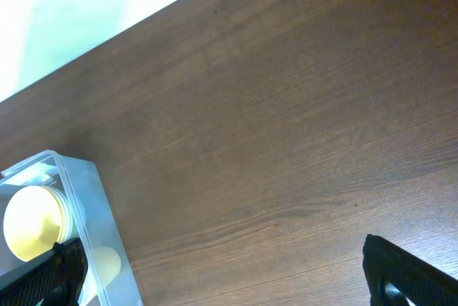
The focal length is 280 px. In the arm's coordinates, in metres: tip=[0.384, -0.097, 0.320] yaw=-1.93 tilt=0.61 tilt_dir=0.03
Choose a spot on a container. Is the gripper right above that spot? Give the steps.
Container: pixel (64, 173)
Going straight down, the gripper lands at: (275, 202)
Gap right in the picture ≈ -0.303 m
Gap up in the picture ≈ 0.041 m
Picture right, in the arm's axes = (cos(yaw), sin(yaw)) = (cos(-1.93), sin(-1.93)) = (-0.352, -0.936)
Picture up, in the arm's axes = (-sin(yaw), cos(yaw)) = (0.936, -0.352)
Move = gap right × picture right + gap up × picture up = -0.303 × (-0.352, -0.936) + 0.041 × (0.936, -0.352) = (0.145, 0.269) m
New position = tip + move = (0.384, -0.097) + (0.145, 0.269) = (0.529, 0.172) m
Distance to move = √(0.145² + 0.269²) = 0.306 m
Lined up (within 0.02 m)? 0.306 ≥ 0.02, so no
